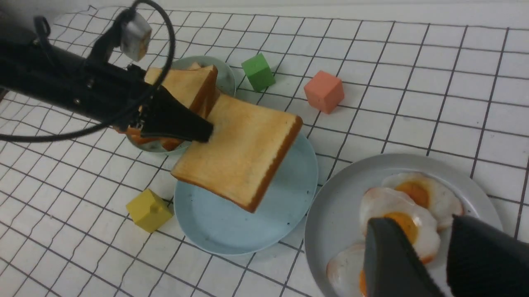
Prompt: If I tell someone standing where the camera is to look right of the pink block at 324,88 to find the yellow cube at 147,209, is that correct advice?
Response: No

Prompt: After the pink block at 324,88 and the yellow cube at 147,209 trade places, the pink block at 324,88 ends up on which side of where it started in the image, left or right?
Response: Left

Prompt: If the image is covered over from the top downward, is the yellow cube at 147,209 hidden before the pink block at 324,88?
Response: No

